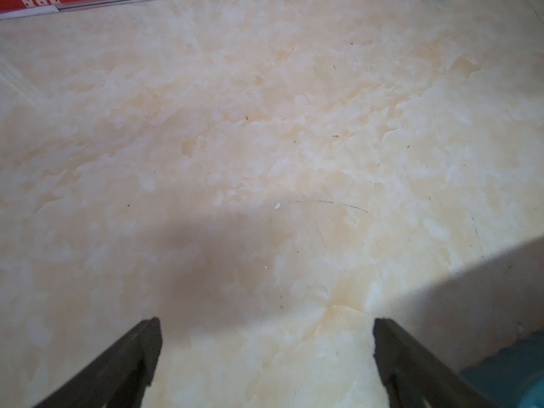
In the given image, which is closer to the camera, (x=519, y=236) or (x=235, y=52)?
(x=519, y=236)

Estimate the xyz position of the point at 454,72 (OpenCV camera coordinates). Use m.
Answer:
(0.225, -0.153, 0.290)

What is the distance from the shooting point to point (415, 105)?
0.882 feet

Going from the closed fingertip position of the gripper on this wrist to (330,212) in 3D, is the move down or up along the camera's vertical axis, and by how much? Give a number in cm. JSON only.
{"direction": "up", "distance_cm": 4.2}

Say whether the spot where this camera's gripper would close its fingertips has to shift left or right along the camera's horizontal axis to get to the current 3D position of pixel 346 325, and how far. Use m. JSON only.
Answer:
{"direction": "right", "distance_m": 0.063}

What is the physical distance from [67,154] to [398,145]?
1.128 feet

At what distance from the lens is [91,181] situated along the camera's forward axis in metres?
0.22

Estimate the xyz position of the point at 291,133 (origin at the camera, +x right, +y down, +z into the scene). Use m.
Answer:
(0.020, -0.072, 0.247)

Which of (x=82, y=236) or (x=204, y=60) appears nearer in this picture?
(x=82, y=236)

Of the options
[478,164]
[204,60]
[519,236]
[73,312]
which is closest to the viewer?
[73,312]

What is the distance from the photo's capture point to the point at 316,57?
0.29 metres

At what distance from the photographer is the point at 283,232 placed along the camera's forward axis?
8.31 inches

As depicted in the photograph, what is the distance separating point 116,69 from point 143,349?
302mm

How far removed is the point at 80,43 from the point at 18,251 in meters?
0.24

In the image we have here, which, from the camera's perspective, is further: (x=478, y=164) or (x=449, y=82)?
(x=449, y=82)

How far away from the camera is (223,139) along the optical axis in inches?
9.43

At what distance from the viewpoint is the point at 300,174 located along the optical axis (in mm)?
231

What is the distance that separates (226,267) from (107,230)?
0.371ft

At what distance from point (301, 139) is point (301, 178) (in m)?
0.04

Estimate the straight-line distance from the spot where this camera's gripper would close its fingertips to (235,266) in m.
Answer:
0.11

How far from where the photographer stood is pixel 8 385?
0.16m

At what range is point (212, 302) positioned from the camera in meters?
0.19

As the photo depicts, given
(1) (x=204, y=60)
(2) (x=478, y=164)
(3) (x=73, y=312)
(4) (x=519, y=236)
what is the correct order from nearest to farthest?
(3) (x=73, y=312) → (4) (x=519, y=236) → (2) (x=478, y=164) → (1) (x=204, y=60)

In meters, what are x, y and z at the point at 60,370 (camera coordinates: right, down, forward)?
(-0.159, 0.116, 0.166)

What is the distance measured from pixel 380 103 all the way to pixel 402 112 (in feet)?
0.08

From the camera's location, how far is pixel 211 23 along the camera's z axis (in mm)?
298

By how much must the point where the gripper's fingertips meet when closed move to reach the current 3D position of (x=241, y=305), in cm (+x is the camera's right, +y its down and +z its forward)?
(-2.2, 2.9, 9.3)
